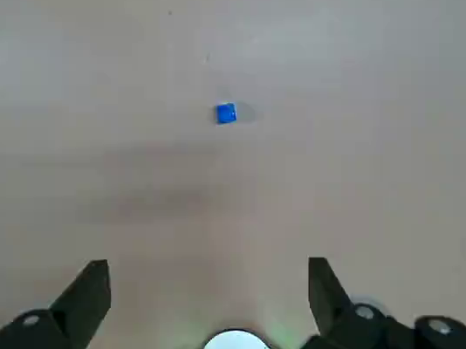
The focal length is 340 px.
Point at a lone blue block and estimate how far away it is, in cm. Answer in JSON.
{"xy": [225, 112], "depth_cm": 59.1}
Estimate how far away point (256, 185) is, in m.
0.653
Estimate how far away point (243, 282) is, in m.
0.686
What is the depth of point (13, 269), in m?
0.676
